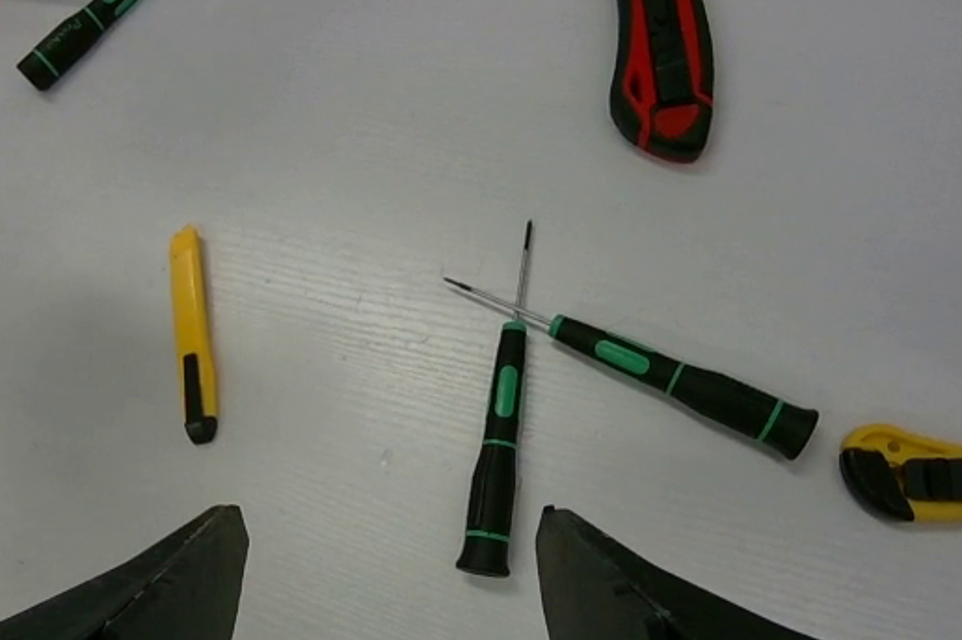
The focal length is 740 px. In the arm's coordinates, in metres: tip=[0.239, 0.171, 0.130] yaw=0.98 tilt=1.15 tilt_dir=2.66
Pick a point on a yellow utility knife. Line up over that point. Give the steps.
Yellow utility knife: pixel (192, 320)
Spot straight below the gripper: (467, 570)
Error right in the image: about -0.117 m
Error up in the image: about 0.110 m
Image right, in the arm's axes = (cos(yaw), sin(yaw)) = (cos(0.98), sin(0.98)) = (0.557, 0.830)
Image up, in the arm's axes = (-sin(yaw), cos(yaw)) = (-0.830, 0.557)
Move = error right * image right + error up * image up = -0.117 * (0.557, 0.830) + 0.110 * (-0.830, 0.557) = (-0.156, -0.036) m
New position = tip + move = (0.239, 0.171) + (-0.156, -0.036) = (0.083, 0.135) m
Distance to move = sqrt((-0.156)^2 + (-0.036)^2) = 0.160 m
Lined up already (within 0.02 m)? 0.160 >= 0.02, so no
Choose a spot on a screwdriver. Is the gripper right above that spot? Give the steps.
Screwdriver: pixel (747, 410)
Spot straight below the gripper: (467, 570)
Error right in the image: about 0.097 m
Error up in the image: about 0.052 m
Image right, in the arm's axes = (cos(yaw), sin(yaw)) = (cos(0.98), sin(0.98)) = (0.557, 0.830)
Image up, in the arm's axes = (-sin(yaw), cos(yaw)) = (-0.830, 0.557)
Move = error right * image right + error up * image up = 0.097 * (0.557, 0.830) + 0.052 * (-0.830, 0.557) = (0.011, 0.109) m
New position = tip + move = (0.239, 0.171) + (0.011, 0.109) = (0.250, 0.280) m
Distance to move = sqrt(0.011^2 + 0.109^2) = 0.110 m
Lined up (within 0.02 m)? 0.110 >= 0.02, so no
